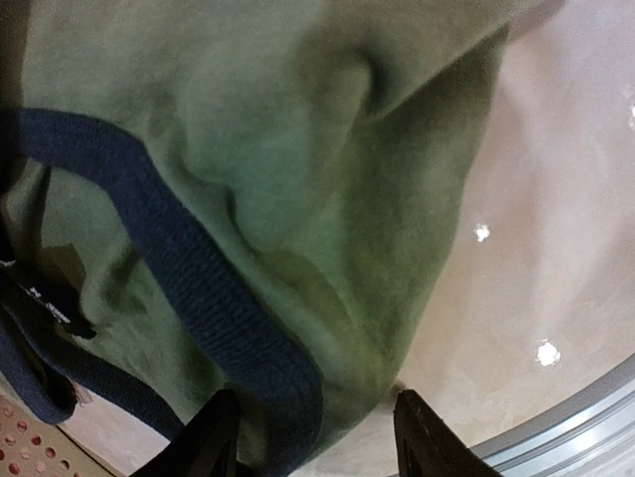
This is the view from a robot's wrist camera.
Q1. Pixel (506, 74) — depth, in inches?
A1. I'd say 2.2 inches.

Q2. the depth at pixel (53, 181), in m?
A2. That's 0.083 meters.

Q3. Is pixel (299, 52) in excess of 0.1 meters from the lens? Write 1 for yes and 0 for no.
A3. 0

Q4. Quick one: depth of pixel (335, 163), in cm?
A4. It's roughly 6.5 centimeters from the lens.

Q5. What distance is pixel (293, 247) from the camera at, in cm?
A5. It's roughly 7.2 centimeters from the lens.

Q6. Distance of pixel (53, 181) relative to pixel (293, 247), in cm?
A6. Looks like 8.1 centimeters.

